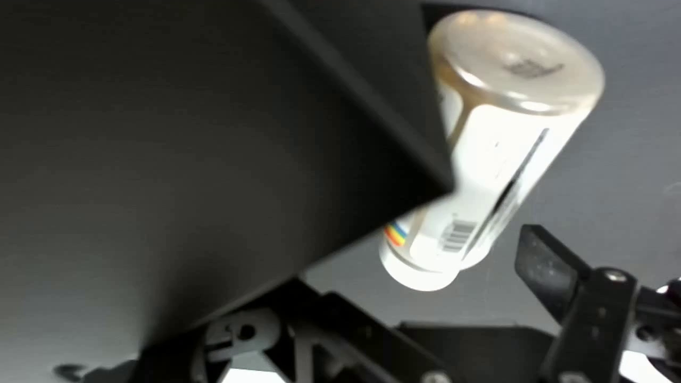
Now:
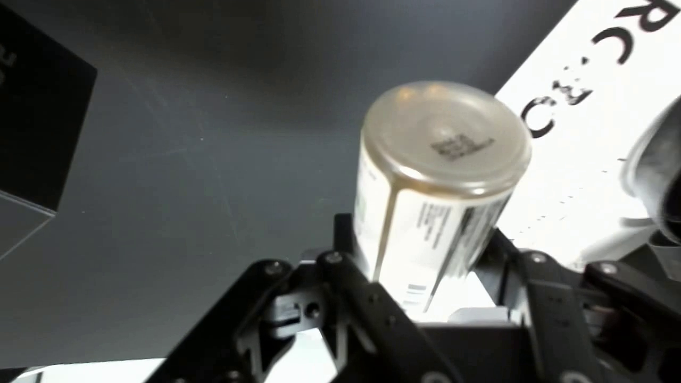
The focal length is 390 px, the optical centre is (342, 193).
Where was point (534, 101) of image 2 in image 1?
out of view
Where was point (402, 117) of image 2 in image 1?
moved
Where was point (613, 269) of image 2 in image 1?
on the gripper
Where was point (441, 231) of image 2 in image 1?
moved
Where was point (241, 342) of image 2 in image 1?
on the gripper
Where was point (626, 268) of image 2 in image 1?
on the gripper
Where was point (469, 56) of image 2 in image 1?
out of view
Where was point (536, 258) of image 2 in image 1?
on the gripper
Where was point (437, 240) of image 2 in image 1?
moved
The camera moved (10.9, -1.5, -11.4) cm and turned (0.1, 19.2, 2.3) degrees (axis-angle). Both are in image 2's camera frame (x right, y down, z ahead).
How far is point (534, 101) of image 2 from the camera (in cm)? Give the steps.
In image 1: out of view, so can't triangulate
Depth ≈ 27.3 cm
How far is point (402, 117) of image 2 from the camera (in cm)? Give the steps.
In image 1: it moved, so can't triangulate
Depth ≈ 12.6 cm
